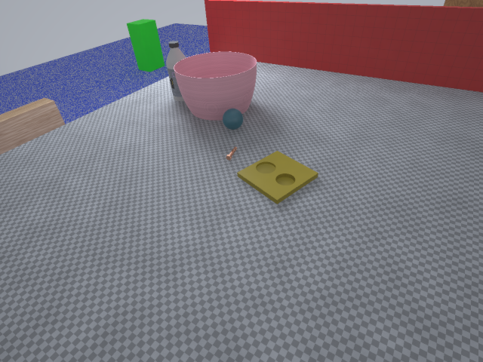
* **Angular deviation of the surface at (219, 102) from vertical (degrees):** 12 degrees
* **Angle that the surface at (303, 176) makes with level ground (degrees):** 1 degree
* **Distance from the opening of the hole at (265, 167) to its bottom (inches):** 0.2 inches
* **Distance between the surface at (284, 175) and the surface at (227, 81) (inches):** 12.2 inches
